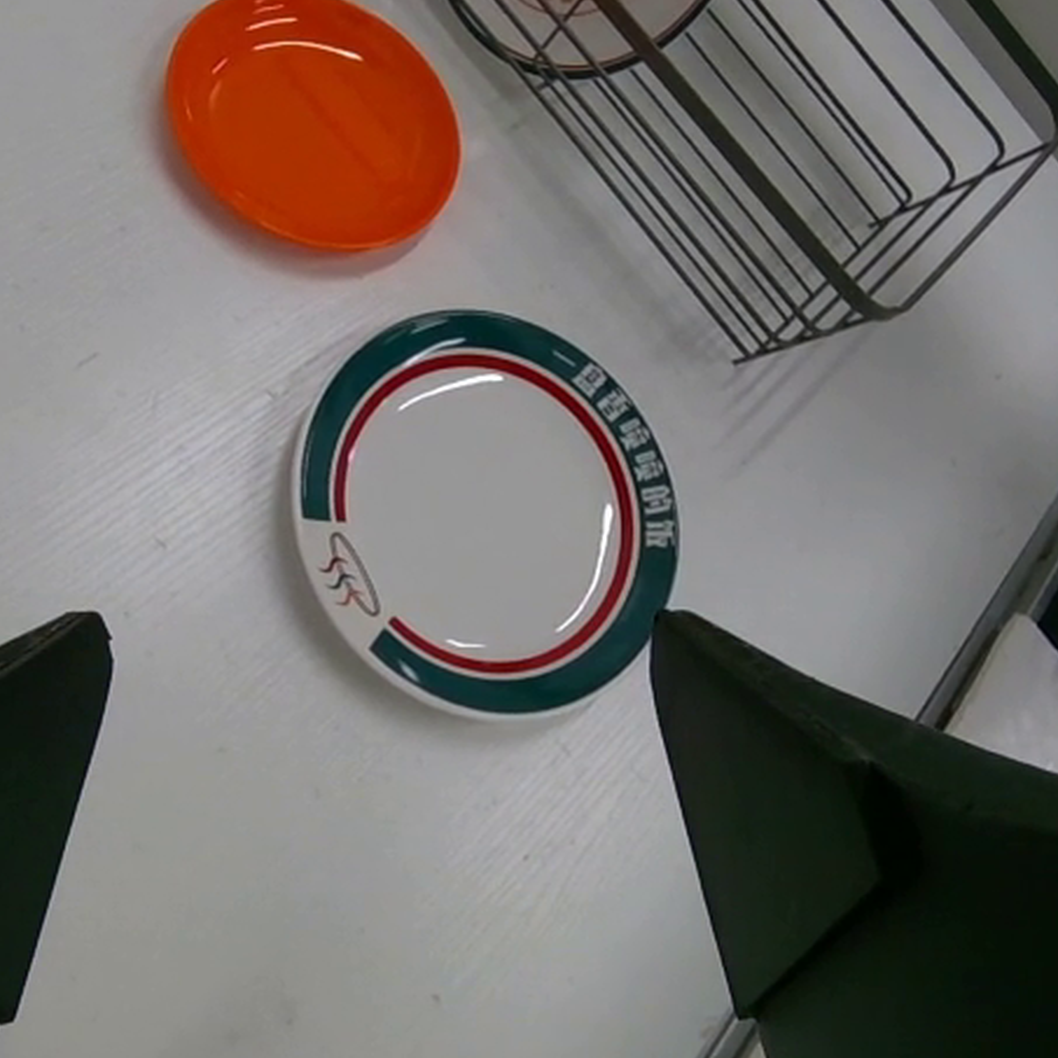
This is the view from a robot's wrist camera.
- width (the orange plate): 15.1 cm.
- farther one between the dish rack and the orange plate: The dish rack.
